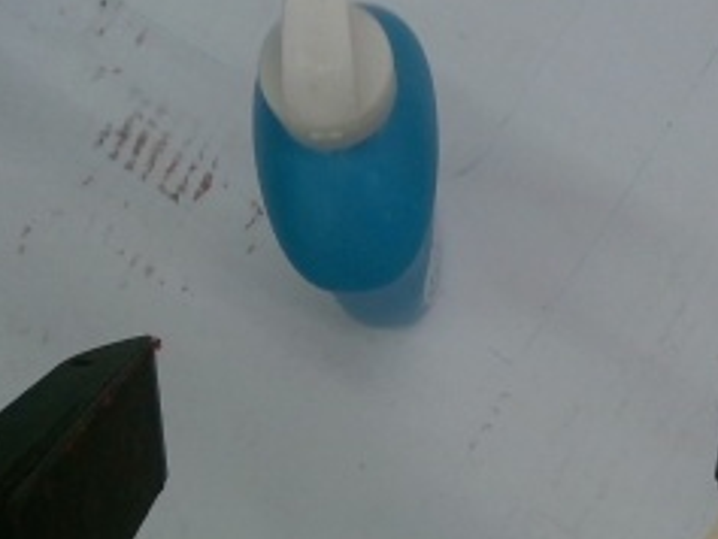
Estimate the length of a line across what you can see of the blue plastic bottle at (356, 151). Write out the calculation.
Actual size ≈ 5.1 cm
Endpoints: (255, 151), (437, 151)
Size in pixels = 437 - 255 = 182 px
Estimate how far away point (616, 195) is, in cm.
33.5
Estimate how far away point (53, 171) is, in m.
0.368
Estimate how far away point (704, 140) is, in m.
0.332
